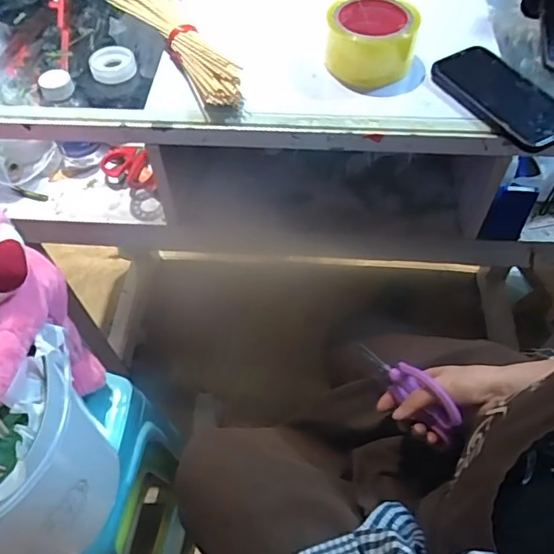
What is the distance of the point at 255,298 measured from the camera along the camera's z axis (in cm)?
132.9

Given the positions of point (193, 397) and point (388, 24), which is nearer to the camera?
point (388, 24)

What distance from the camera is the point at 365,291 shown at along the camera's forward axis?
1.378m

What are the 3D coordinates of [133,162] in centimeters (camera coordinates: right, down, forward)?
(-19.7, -15.6, 72.8)

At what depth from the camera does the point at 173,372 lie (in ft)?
4.024

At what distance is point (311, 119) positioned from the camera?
56.1 centimetres

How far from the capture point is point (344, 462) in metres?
0.670

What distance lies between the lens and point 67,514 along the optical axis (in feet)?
1.789

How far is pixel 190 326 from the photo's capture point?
51.36 inches

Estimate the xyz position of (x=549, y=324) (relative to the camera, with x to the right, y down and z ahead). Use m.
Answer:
(0.676, 0.119, 1.307)

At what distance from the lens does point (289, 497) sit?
533 millimetres

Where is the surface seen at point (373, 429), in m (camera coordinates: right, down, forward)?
(0.113, 0.180, 0.621)

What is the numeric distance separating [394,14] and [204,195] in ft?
1.039

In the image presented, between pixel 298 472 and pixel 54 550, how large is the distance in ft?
0.914

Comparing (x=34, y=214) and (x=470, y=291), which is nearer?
(x=34, y=214)

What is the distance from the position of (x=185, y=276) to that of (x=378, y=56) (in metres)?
0.851

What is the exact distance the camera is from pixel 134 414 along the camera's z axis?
76.1cm

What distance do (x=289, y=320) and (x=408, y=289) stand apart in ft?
1.057

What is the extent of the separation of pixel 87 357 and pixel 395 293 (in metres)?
0.900

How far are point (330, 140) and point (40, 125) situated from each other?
314mm

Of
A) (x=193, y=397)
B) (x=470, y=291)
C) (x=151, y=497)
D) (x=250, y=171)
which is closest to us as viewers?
(x=250, y=171)

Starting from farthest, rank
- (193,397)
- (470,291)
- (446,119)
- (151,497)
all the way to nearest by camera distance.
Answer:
1. (470,291)
2. (193,397)
3. (151,497)
4. (446,119)

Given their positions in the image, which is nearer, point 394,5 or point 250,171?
point 394,5
